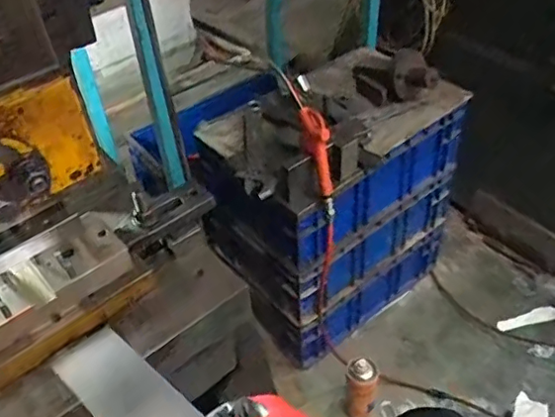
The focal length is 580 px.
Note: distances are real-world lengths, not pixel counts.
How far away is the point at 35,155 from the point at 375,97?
906 mm

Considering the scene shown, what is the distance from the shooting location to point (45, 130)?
42.8 cm

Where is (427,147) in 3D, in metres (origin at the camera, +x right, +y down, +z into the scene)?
(0.311, -0.127, 1.195)

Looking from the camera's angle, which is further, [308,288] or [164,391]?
[308,288]

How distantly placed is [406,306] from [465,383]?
0.215 metres

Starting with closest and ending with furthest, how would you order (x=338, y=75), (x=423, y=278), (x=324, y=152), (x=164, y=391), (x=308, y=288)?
(x=164, y=391), (x=324, y=152), (x=308, y=288), (x=338, y=75), (x=423, y=278)

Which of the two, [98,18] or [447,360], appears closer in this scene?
[447,360]

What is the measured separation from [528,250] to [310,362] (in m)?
0.660

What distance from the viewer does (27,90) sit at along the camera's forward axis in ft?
1.331

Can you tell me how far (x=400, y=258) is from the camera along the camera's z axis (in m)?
1.360

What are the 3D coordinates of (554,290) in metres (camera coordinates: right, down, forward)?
(0.679, 0.201, 1.409)

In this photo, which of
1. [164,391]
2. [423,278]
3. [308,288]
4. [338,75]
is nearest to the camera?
[164,391]

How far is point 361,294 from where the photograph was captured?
1.316 meters

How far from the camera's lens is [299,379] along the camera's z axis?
132.6 cm

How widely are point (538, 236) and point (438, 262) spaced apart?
0.258m

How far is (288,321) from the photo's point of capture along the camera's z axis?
1280mm

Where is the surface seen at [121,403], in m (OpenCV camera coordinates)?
(-0.132, 0.165, 0.486)

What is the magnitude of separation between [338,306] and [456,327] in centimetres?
29.6

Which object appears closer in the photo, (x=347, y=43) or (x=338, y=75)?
(x=338, y=75)

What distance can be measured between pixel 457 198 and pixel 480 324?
405 mm

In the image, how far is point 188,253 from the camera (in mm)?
661

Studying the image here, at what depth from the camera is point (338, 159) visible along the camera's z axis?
941mm

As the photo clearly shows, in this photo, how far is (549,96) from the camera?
1269 mm
